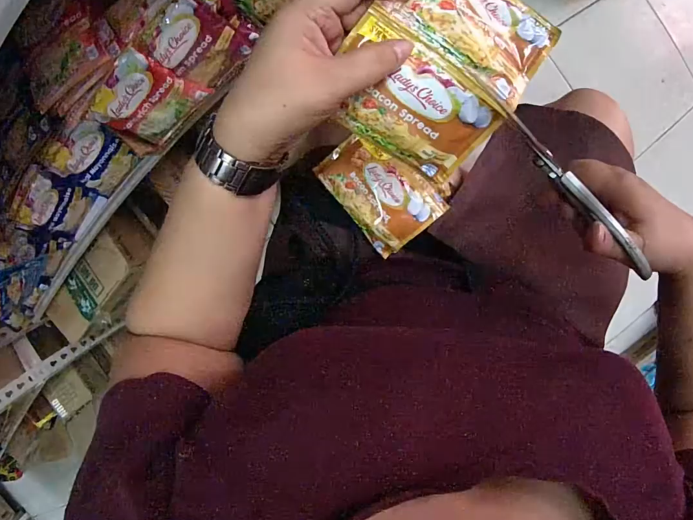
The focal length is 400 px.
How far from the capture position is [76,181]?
418 millimetres

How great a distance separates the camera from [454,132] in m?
0.231

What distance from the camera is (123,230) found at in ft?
1.922

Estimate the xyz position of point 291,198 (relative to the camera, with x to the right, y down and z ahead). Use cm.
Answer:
(-6.0, -6.5, 42.1)

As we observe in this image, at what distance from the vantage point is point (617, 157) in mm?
361

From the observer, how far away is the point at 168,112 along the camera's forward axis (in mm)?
382

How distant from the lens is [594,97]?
0.372 m

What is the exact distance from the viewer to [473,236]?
0.360 m

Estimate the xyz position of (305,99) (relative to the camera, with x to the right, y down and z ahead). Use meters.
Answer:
(-0.022, -0.081, 0.189)

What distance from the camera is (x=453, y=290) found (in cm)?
34.1

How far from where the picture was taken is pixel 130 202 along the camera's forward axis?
570 mm

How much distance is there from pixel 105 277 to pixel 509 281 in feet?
2.052

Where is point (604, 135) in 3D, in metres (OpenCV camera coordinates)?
(0.290, -0.135, 0.362)
